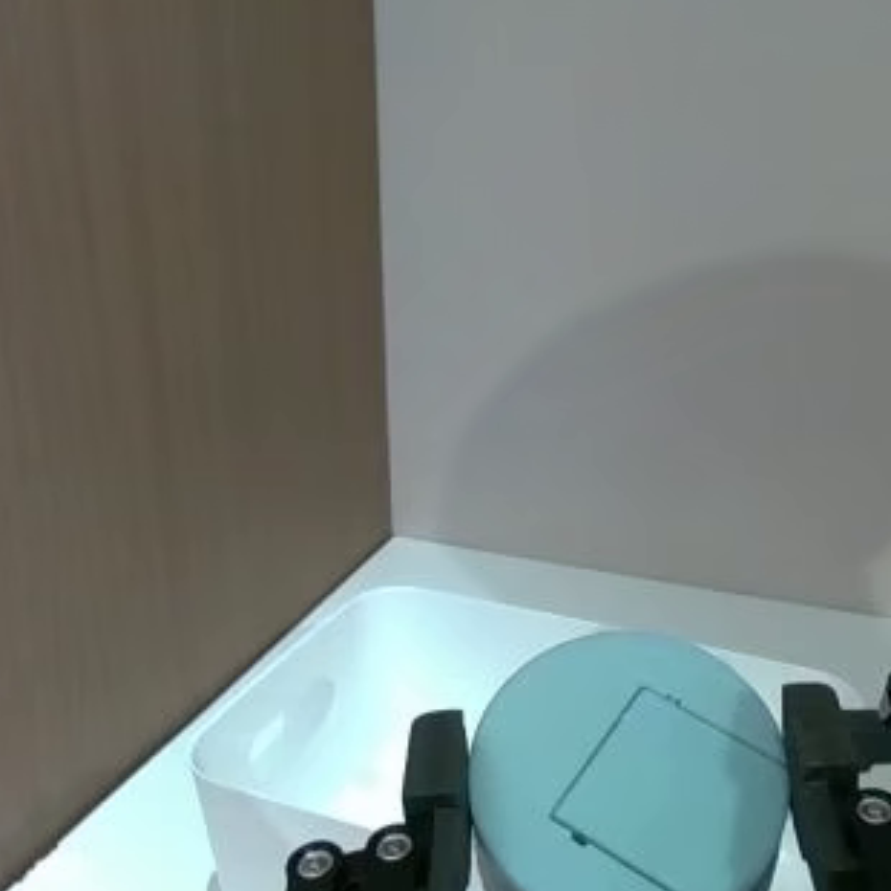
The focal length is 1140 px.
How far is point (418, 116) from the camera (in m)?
0.87
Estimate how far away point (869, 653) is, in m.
0.83
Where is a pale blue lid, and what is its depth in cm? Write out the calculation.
Location: (628, 760)
Endpoints: (472, 804), (786, 804)
Apparent span = 786 − 472 = 314 px
Actual span ≈ 4.7 cm
Distance = focal length × actual span / apparent span = 1140 × 4.7 / 314 = 17.1 cm
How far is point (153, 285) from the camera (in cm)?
66.0
